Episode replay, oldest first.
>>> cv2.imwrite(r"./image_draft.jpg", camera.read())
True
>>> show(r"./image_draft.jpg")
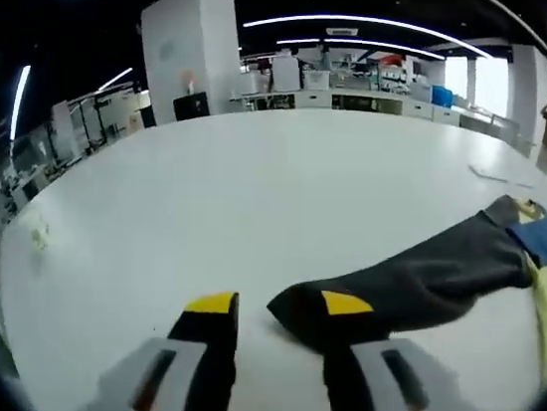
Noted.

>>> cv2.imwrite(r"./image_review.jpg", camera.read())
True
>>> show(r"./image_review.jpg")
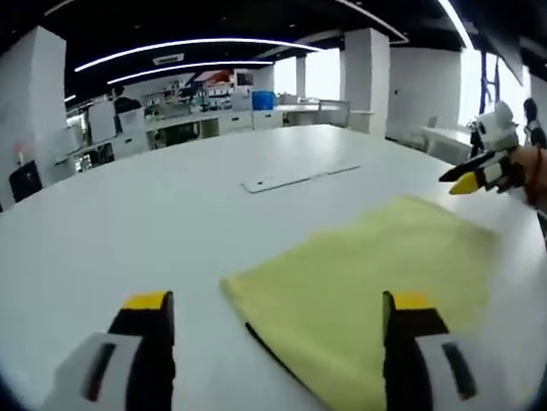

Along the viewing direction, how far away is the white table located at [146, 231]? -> 0.29 metres
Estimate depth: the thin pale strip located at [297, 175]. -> 0.46 metres
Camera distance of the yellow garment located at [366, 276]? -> 0.20 metres
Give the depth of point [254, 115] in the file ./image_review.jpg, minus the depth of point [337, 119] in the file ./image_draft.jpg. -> 1.60 metres
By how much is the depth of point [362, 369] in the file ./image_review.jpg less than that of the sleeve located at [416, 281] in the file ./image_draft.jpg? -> 0.02 metres
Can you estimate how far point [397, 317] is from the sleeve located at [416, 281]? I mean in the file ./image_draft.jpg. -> 0.04 metres
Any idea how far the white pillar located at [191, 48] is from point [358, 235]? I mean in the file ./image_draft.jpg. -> 2.57 metres
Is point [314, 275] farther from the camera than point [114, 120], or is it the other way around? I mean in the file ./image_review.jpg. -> point [114, 120]
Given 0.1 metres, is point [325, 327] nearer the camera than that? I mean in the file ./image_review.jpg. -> no
